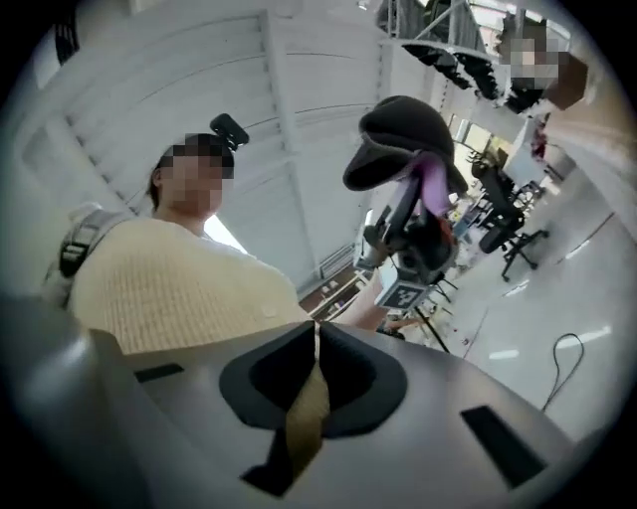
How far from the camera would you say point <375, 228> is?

The depth is 0.8 ft.

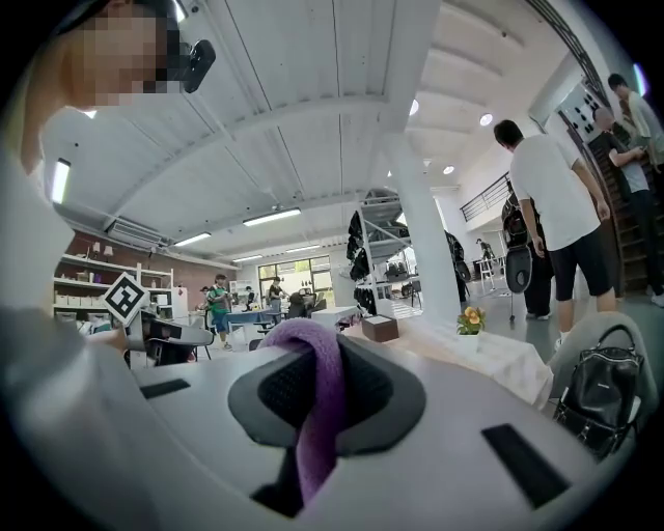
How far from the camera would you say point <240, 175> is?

The depth is 6.8 ft.

